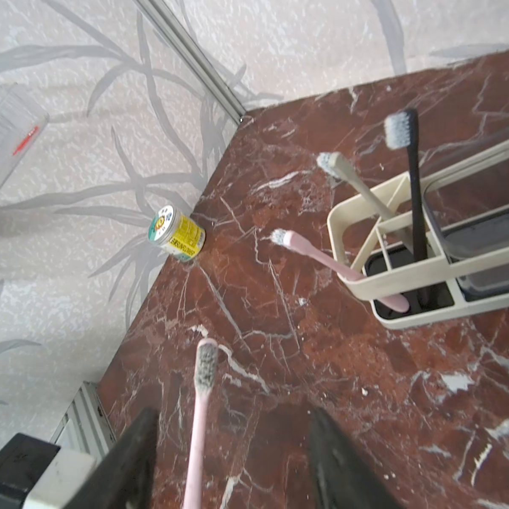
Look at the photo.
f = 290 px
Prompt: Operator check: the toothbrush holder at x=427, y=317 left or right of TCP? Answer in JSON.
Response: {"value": "right"}

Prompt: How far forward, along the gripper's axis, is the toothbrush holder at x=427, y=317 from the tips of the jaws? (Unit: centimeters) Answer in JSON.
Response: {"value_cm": 15.6}

